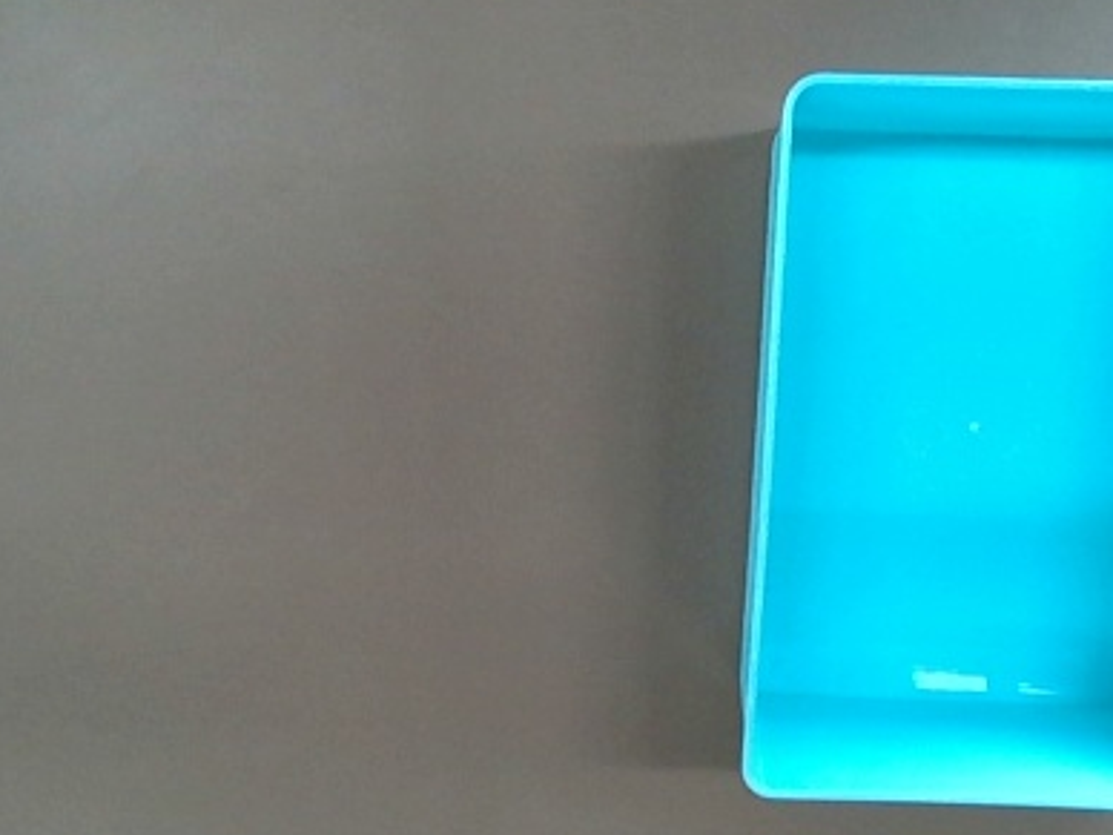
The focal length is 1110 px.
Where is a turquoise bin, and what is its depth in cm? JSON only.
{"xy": [1057, 296], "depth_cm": 56.2}
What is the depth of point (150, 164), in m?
0.563
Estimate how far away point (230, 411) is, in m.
0.587
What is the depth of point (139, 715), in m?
0.625
